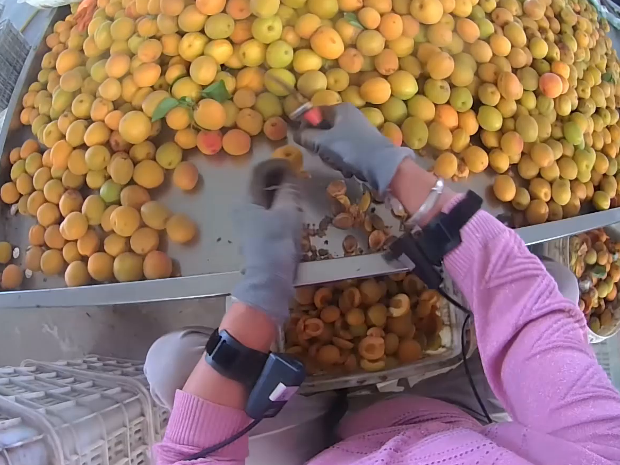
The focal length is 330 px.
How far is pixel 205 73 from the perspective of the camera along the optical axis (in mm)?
406

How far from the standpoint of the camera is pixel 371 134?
13.05 inches

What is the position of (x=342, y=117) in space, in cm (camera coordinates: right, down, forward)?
(3.9, -12.9, 35.1)

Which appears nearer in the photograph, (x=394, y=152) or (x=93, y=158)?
(x=394, y=152)

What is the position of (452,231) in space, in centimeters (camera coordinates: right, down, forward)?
(14.1, -0.2, 30.1)

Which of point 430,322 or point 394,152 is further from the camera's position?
point 430,322

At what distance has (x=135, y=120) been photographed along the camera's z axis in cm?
40.4

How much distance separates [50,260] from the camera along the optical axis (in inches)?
15.07

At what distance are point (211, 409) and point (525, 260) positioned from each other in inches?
13.01

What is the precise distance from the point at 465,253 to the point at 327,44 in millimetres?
328

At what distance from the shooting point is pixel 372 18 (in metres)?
0.39

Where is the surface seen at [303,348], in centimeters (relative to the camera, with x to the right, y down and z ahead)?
(-0.9, 21.0, 57.1)

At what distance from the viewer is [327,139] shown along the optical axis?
34.8 centimetres

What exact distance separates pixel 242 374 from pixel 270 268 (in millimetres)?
100

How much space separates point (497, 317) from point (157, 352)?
1.196 feet

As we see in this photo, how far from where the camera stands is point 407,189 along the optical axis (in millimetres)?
323

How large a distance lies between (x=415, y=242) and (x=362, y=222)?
11.0cm

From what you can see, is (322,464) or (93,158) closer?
(322,464)

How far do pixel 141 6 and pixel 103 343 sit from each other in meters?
0.88

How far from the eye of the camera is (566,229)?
42.7 cm

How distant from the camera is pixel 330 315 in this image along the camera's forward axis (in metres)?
0.58

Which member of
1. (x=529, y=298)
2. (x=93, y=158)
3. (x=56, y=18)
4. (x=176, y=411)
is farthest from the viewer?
(x=56, y=18)

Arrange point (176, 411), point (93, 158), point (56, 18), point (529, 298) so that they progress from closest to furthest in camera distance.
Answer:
point (529, 298)
point (176, 411)
point (93, 158)
point (56, 18)
